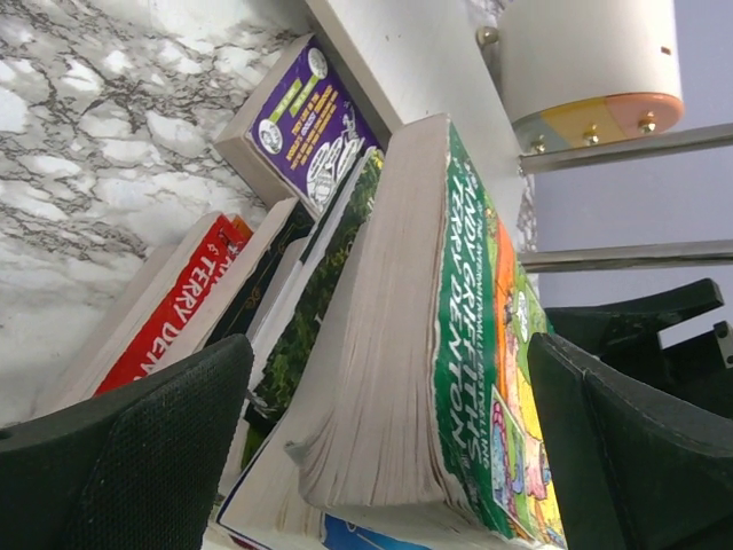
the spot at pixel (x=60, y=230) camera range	26.5 centimetres
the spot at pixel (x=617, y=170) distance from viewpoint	84.7 centimetres
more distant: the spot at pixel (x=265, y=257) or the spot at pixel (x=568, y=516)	the spot at pixel (x=265, y=257)
